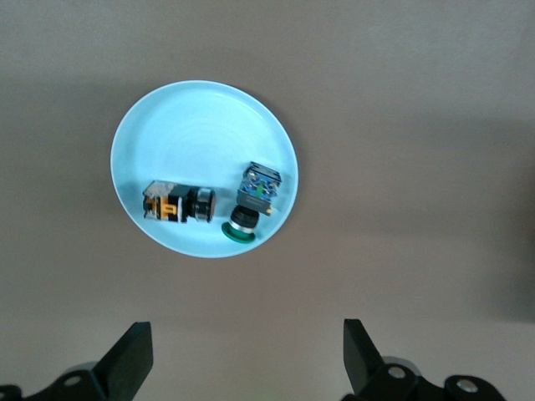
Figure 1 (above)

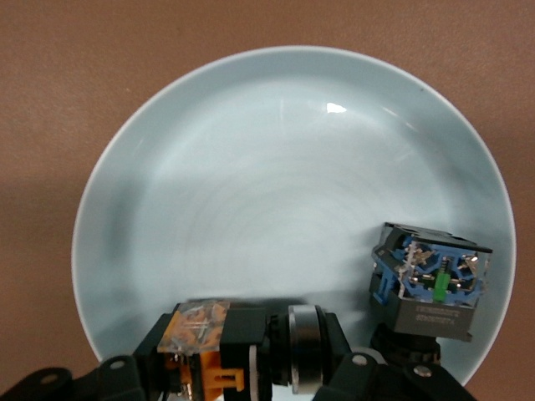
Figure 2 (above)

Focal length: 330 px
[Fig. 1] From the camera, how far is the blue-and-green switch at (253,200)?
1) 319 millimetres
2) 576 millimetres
1) 319 millimetres
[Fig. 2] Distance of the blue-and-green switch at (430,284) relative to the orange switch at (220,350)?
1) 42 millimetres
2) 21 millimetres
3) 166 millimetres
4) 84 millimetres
4) 84 millimetres
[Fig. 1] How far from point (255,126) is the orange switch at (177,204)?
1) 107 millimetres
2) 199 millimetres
1) 107 millimetres
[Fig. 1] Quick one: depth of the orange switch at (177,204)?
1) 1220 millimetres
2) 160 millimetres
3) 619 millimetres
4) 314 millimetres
4) 314 millimetres
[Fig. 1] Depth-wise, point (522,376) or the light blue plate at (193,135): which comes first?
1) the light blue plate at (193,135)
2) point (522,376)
1) the light blue plate at (193,135)
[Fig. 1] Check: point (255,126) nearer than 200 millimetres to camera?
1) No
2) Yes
1) No
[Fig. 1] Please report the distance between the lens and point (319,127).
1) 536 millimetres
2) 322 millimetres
2) 322 millimetres
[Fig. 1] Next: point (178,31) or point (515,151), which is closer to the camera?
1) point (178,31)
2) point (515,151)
1) point (178,31)
